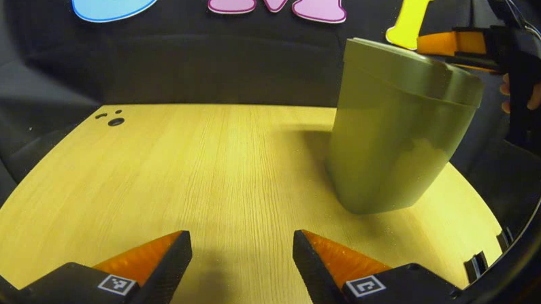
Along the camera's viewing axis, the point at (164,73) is 52.5 centimetres out.
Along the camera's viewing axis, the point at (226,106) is 67.6 centimetres out.
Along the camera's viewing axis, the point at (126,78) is 51.1 centimetres out.
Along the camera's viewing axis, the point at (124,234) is 25.2 centimetres out.
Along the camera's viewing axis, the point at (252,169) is 42.8 centimetres out.
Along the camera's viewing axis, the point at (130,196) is 31.7 centimetres out.
